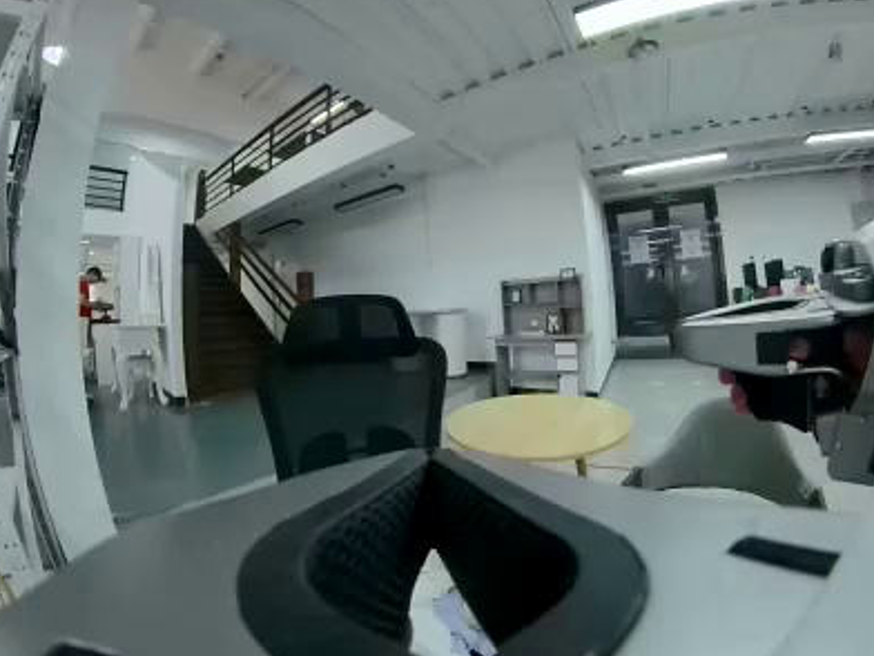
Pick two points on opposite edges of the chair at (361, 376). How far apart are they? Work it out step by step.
Real span ≈ 50.3 cm
Endpoints: (260, 397), (448, 359)
Span in the image = sqrt((448 - 260)^2 + (397 - 359)^2) = 192 px
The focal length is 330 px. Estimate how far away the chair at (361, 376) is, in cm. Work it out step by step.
Depth = focal length * real span / span in the image = 330 * 50.3 / 192 = 86.5 cm
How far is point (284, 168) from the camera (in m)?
3.99
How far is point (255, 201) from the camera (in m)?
4.39
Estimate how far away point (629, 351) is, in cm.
452.7
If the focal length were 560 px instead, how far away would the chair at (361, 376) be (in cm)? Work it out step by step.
Depth = focal length * real span / span in the image = 560 * 50.3 / 192 = 146.7 cm
